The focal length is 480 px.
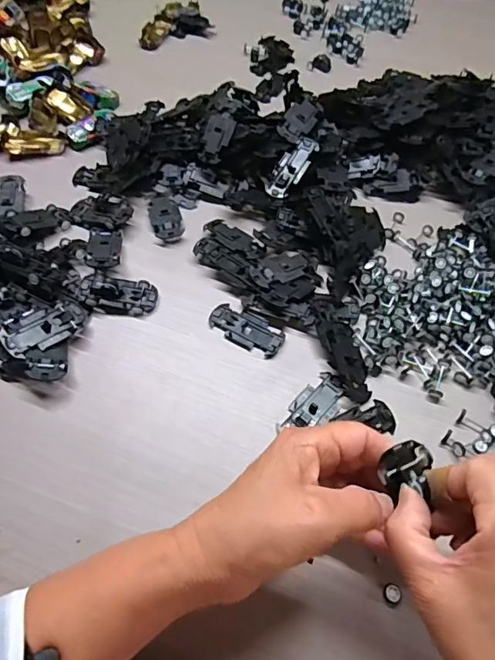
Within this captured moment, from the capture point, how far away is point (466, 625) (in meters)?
0.21

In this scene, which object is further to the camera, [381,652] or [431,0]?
[431,0]

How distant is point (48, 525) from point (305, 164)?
374mm

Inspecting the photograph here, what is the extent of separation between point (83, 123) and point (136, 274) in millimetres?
212

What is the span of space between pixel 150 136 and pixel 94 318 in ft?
0.67

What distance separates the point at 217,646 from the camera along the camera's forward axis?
27.9 cm

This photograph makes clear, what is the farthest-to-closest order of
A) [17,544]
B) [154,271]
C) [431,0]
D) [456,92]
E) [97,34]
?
[431,0], [97,34], [456,92], [154,271], [17,544]

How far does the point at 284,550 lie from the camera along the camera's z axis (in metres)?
0.23

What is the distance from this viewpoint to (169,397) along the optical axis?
364 mm

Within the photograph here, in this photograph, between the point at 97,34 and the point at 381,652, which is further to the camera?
the point at 97,34

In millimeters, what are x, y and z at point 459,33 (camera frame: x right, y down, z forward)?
(308, -431, 701)

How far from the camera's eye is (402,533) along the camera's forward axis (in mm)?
244

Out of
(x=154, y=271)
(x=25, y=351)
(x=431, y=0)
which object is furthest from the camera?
(x=431, y=0)

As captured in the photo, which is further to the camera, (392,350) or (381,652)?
(392,350)

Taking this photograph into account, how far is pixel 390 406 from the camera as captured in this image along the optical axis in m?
0.37

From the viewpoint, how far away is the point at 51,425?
1.168 ft

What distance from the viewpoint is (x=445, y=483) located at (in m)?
0.25

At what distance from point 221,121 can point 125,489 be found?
346 mm

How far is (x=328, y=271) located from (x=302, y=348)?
0.281 ft

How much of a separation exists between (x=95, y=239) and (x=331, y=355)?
23.7cm

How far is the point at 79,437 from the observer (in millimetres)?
352

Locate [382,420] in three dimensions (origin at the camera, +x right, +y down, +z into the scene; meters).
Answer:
(0.100, 0.068, 0.359)

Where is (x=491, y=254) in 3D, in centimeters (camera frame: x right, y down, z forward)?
(22.8, -7.0, 45.0)
